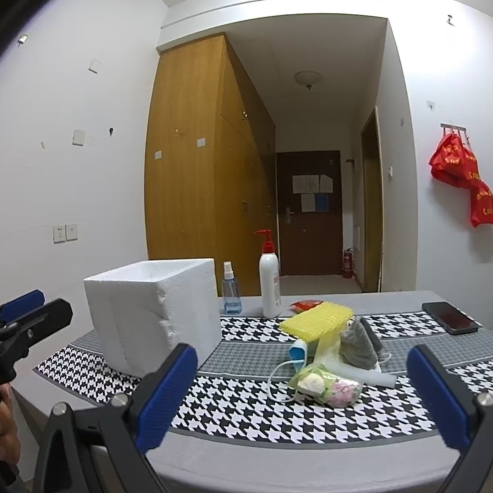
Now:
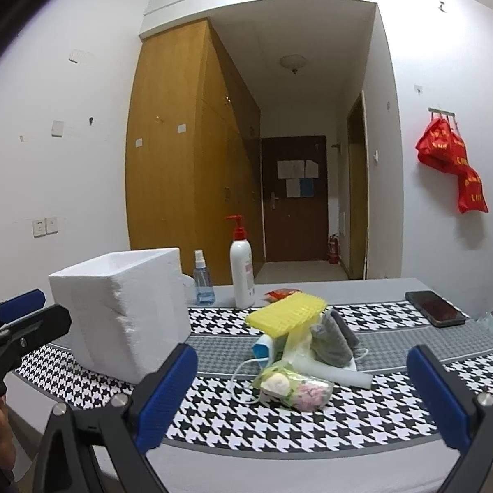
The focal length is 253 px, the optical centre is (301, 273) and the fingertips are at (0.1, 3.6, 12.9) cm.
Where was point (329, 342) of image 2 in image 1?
[358, 346]
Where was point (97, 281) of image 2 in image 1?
[141, 286]
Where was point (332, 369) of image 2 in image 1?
[360, 371]
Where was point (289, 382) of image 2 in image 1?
[323, 381]
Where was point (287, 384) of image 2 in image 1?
[322, 383]
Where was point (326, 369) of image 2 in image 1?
[355, 370]
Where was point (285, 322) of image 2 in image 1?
[318, 328]
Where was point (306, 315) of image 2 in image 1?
[336, 323]
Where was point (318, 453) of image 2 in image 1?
[352, 443]
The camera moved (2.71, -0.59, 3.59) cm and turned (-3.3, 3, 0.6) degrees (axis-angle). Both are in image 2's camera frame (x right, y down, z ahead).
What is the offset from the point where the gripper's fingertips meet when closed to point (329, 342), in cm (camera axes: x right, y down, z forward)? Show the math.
In image 1: (358, 346)
Lens distortion: too large to triangulate
Depth ≈ 31.8 cm
Right of the camera ≈ 3.6 cm
Down from the camera ≈ 9.0 cm
From the fingertips = (right, down, depth) − fingertips = (3.6, 9.0, 31.8) − (0.1, 3.6, 12.9) = (3.5, 5.4, 18.9) cm
Between the fingers? no
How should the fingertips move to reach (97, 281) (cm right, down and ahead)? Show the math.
In image 1: (141, 286)
Lens distortion: too large to triangulate
Depth ≈ 23.1 cm
Right of the camera ≈ -24.7 cm
Down from the camera ≈ 1.0 cm
From the fingertips = (right, down, depth) − fingertips = (-24.7, 1.0, 23.1) − (0.1, 3.6, 12.9) = (-24.8, -2.6, 10.2) cm
Between the fingers? no
